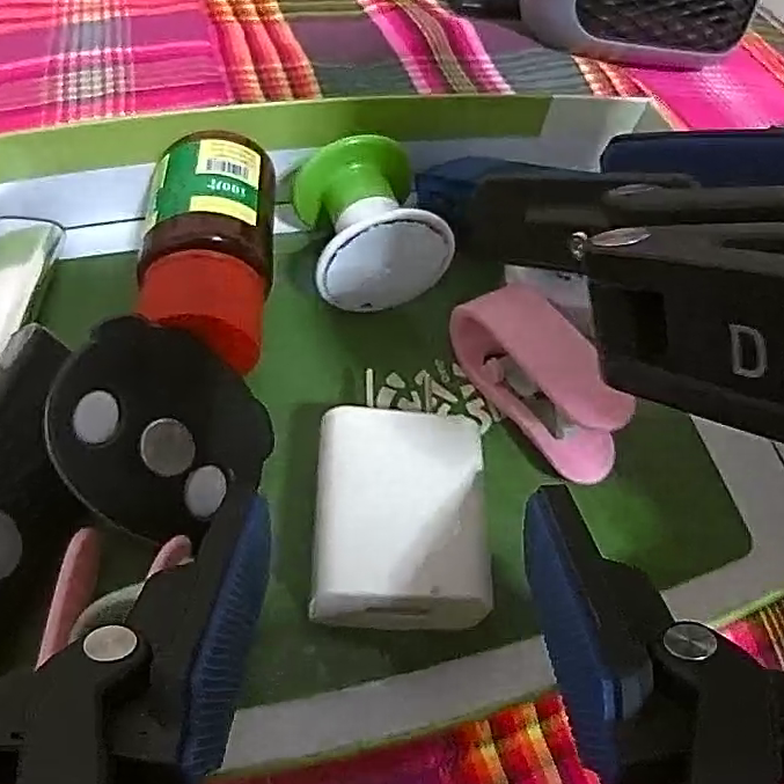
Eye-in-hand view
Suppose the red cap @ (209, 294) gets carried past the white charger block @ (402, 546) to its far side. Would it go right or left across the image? right
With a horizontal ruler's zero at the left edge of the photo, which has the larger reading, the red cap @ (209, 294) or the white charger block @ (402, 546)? the white charger block
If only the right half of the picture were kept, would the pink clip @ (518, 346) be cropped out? no
